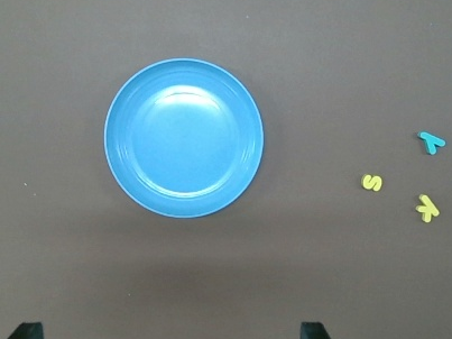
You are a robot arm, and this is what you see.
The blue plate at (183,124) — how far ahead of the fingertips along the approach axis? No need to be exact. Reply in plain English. The forward offset of the blue plate at (183,124) from the gripper's fingertips along the gripper's axis is 40 centimetres.
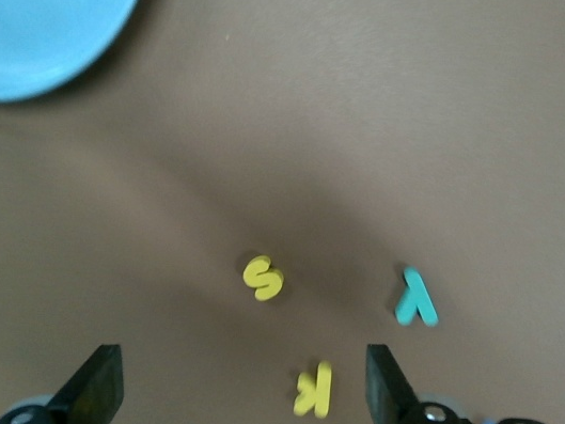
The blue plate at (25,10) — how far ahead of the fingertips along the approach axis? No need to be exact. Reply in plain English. The forward offset of the blue plate at (25,10) from the gripper's fingertips along the gripper's axis is 8 centimetres.
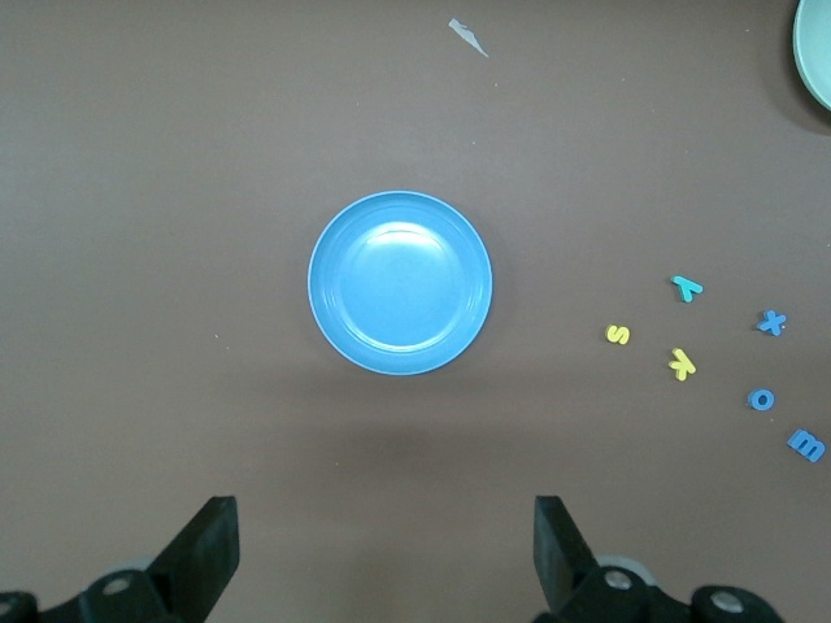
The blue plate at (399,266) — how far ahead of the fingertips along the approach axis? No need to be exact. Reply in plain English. The forward offset of the blue plate at (399,266) from the gripper's fingertips along the gripper's axis is 40 centimetres.
